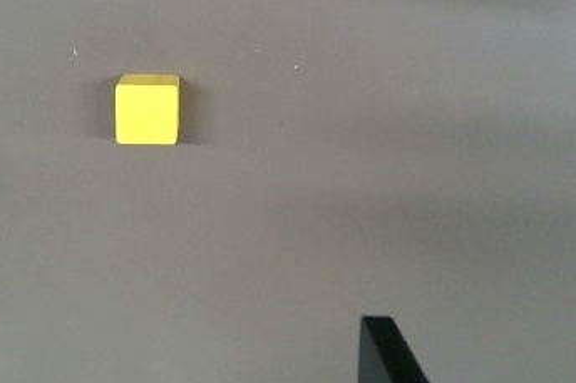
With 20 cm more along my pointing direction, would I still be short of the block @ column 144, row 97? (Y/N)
Y

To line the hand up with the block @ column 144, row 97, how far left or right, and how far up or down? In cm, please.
4.5 cm left, 1.7 cm up

